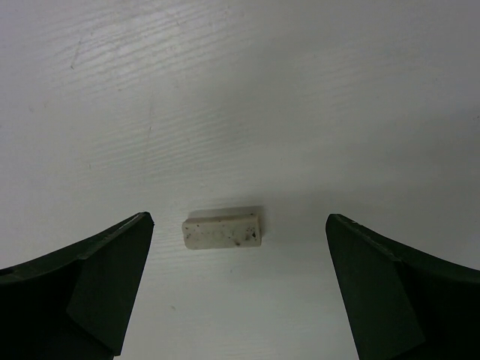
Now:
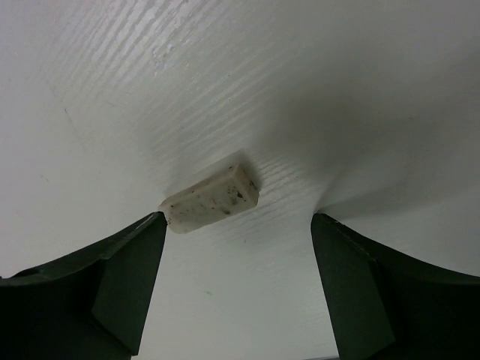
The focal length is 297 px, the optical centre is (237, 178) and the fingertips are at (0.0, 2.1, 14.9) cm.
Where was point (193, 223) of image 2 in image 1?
[207, 243]
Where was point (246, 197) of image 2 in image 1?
[257, 237]
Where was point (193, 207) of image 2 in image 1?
[214, 232]
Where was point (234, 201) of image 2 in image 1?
[247, 237]
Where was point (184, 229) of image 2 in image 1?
[195, 246]
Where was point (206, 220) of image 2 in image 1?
[218, 244]
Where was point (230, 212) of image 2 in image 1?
[240, 244]
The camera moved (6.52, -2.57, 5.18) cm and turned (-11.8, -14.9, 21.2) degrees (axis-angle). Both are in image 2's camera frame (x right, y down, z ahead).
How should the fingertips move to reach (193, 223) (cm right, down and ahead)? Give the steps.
In image 1: (207, 243)
Lens distortion: small
With the camera's turn undone = (207, 243) rotated by (11.8, 14.9, -21.2) degrees = (297, 175)
Disparity in x = 297 − 193 = 104 px
Pixels from centre = 297 − 237 = 60 px
Depth = (focal length × move right − pixels from centre × move ahead) / disparity = (297 × 6.52 − 60 × 5.18) / 104 = (1936.44 − 310.8) / 104 = 1625.64 / 104 = 15.6 cm
Right of the camera = (x − centre x) × depth / focal length = (193 − 237) × 15.6 / 297 = -2.3 cm
Down from the camera = (y − centre y) × depth / focal length = (223 − 178) × 15.6 / 297 = 2.4 cm
From the fingertips = (right, down, depth) − fingertips = (-2.3, 2.4, 15.6) − (0.0, 2.1, 14.9) = (-2.3, 0.3, 0.7) cm
If I closed now, would that point be between the fingertips? maybe
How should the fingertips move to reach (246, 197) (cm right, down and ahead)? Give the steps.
In image 1: (257, 237)
Lens distortion: small
With the camera's turn undone = (257, 237) rotated by (11.8, 14.9, -21.2) degrees = (345, 151)
Disparity in x = 345 − 246 = 99 px
Pixels from centre = 345 − 237 = 108 px
Depth = (focal length × move right − pixels from centre × move ahead) / disparity = (297 × 6.52 − 108 × 5.18) / 99 = (1936.44 − 559.44) / 99 = 1377 / 99 = 13.9 cm
Right of the camera = (x − centre x) × depth / focal length = (246 − 237) × 13.9 / 297 = 0.4 cm
Down from the camera = (y − centre y) × depth / focal length = (197 − 178) × 13.9 / 297 = 0.9 cm
From the fingertips = (right, down, depth) − fingertips = (0.4, 0.9, 13.9) − (0.0, 2.1, 14.9) = (0.4, -1.2, -1.0) cm
If I closed now, would that point be between the fingertips? maybe
